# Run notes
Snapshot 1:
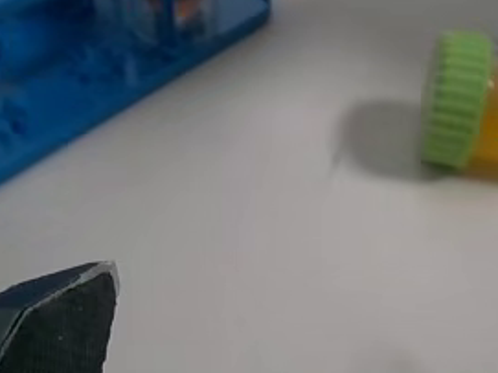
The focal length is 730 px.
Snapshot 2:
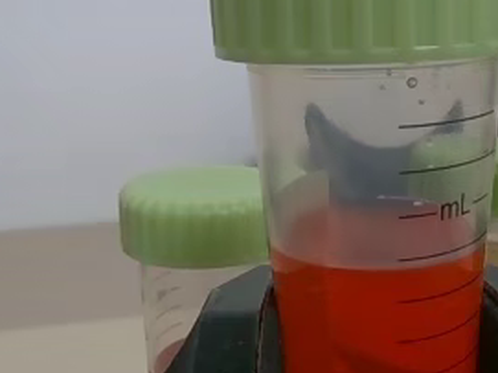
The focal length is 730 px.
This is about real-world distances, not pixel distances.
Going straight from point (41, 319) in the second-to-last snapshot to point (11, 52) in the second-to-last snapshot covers 16.0 cm.
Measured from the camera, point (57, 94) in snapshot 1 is 20.7 cm away.
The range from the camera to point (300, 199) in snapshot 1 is 17.9 cm.
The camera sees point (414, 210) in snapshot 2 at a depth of 7.3 cm.
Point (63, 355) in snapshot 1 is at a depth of 8.2 cm.
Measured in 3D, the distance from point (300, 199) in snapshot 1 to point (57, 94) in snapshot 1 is 7.6 cm.
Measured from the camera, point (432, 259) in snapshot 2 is 7.4 cm away.
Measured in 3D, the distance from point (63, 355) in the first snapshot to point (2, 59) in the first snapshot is 15.6 cm.
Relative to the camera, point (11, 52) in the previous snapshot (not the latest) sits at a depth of 22.1 cm.
